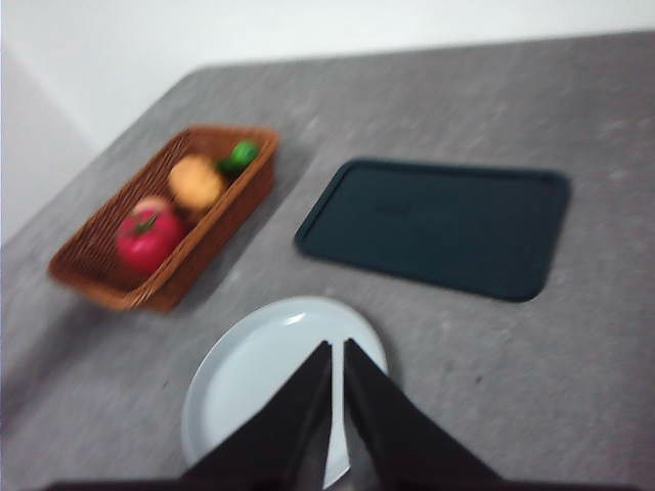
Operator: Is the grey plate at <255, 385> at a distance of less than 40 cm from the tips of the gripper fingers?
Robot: yes
